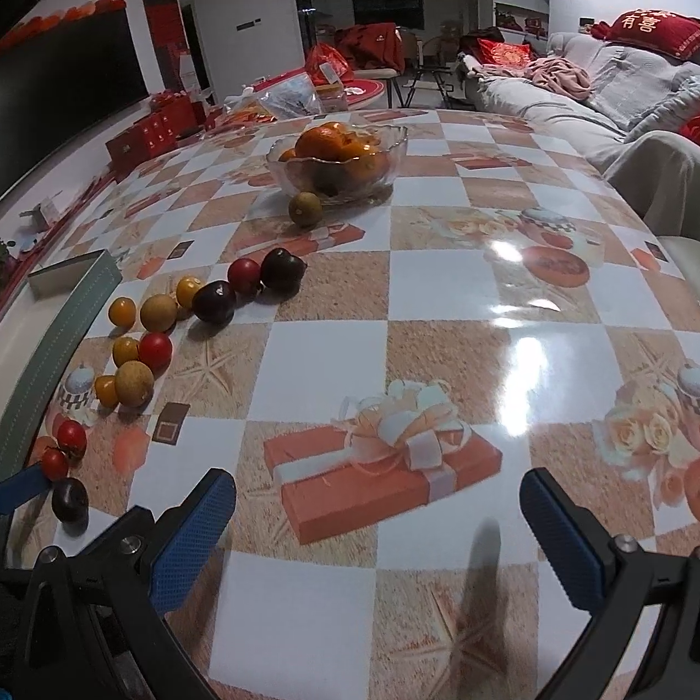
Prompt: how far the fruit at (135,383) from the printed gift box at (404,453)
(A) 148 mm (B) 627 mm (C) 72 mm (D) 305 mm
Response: (A)

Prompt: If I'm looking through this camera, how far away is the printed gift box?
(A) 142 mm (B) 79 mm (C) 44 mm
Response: (A)

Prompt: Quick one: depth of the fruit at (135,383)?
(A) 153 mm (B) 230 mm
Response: (A)

